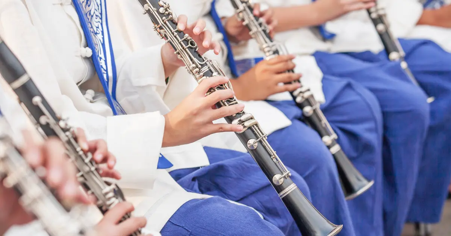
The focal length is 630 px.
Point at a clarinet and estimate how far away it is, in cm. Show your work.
Location: (391, 42)
Opposite edges: (371, 8), (429, 103)
Span in the image = √((429 - 371)² + (103 - 8)²) = 111 px
Actual span ≈ 28.7 cm
Distance from the camera = focal length × actual span / span in the image = 630 × 28.7 / 111 = 162.9 cm
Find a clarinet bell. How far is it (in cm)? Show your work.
Location: (351, 177)
Opposite edges: (336, 152), (360, 194)
Span in the image = √((360 - 336)² + (194 - 152)²) = 48 px
Actual span ≈ 10.1 cm
Distance from the camera = focal length × actual span / span in the image = 630 × 10.1 / 48 = 132.6 cm
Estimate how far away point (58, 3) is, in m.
1.123
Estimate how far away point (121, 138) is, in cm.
106.3
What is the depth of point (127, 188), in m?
1.079
